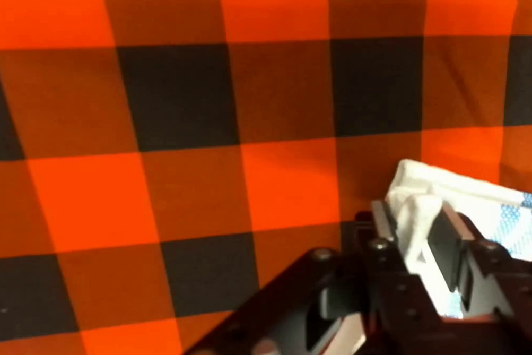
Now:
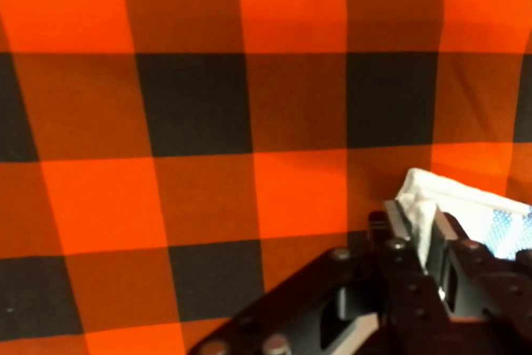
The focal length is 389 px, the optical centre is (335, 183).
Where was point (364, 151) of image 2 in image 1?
[353, 139]
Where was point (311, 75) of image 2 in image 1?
[296, 64]
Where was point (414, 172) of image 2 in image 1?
[405, 163]
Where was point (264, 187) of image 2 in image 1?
[253, 179]
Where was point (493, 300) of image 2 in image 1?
on the gripper
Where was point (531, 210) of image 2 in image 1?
[525, 197]
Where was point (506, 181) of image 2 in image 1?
[498, 167]
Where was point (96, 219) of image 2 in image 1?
[86, 216]
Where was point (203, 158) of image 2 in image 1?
[190, 152]
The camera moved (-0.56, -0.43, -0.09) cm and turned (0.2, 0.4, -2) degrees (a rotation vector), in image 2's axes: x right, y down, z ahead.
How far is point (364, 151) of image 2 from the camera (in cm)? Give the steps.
Match in image 1: (353, 139)
Lens distortion: small
Without the rotation = (353, 139) rotated by (-0.2, -0.4, 2) degrees = (352, 141)
Disparity in x = 352 - 364 = -12 px
Pixels from centre = 352 - 335 = 17 px
Depth = (focal length * move right - pixels from centre * move ahead) / disparity = (389 * (-0.56) - 17 * (-0.09)) / (-12) = (-217.84 - (-1.53)) / (-12) = -216.31 / (-12) = 18.0 cm
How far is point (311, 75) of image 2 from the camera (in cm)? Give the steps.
Match in image 1: (296, 64)
Lens distortion: small
Without the rotation = (296, 64) rotated by (-0.2, -0.4, 2) degrees = (297, 64)
Disparity in x = 297 - 311 = -14 px
Pixels from centre = 297 - 335 = -38 px
Depth = (focal length * move right - pixels from centre * move ahead) / disparity = (389 * (-0.56) - (-38) * (-0.09)) / (-14) = (-217.84 - 3.42) / (-14) = -221.26 / (-14) = 15.8 cm
